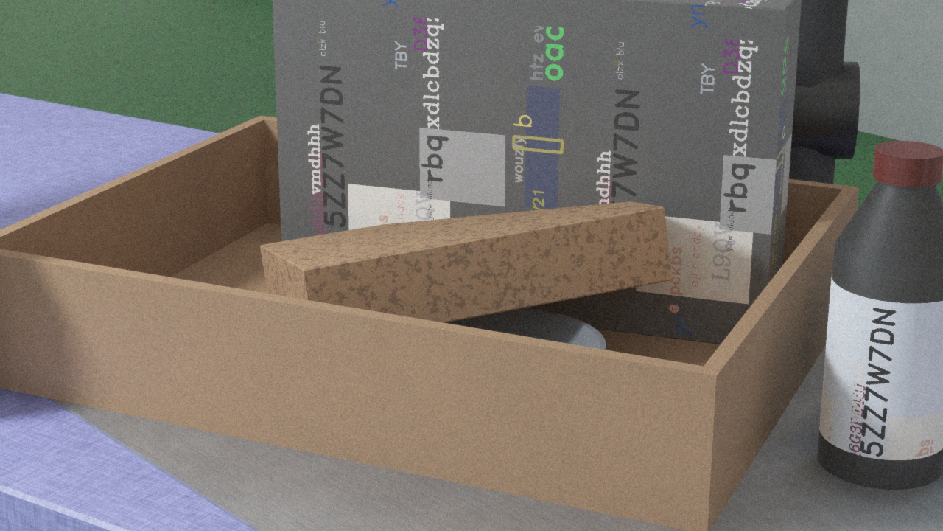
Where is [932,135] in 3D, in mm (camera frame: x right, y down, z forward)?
(1052, -297, 3734)

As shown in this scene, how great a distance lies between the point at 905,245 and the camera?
718 mm

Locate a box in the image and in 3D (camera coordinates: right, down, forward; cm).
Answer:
[476,261], at (0.2, -0.2, 83.0)

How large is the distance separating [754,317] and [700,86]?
165 millimetres

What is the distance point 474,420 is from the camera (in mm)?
743

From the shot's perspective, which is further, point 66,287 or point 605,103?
point 605,103

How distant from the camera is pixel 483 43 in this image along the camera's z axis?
89.7 centimetres

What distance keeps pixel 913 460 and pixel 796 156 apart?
0.979 feet

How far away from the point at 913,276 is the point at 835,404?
0.076 meters

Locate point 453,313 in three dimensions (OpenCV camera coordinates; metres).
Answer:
(-0.009, 0.024, 0.829)

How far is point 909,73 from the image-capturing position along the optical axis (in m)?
3.743

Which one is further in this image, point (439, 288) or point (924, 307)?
point (439, 288)

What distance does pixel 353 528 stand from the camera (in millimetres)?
716

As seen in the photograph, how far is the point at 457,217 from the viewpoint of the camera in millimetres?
935

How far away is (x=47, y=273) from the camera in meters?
0.819

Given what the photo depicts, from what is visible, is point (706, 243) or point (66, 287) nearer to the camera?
point (66, 287)

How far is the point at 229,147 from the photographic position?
1.052 metres

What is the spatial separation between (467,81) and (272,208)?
247 millimetres
